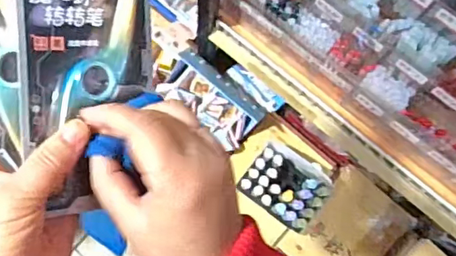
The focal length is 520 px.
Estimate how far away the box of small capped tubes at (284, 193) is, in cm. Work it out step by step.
Edge pixels: (254, 159), (320, 209)
Actual size ≈ 17.3 cm
Size in pixels = √((320 - 254)² + (209 - 159)²) = 83 px
Distance = focal length × actual size / size in pixels = 520 × 17.3 / 83 = 108.4 cm
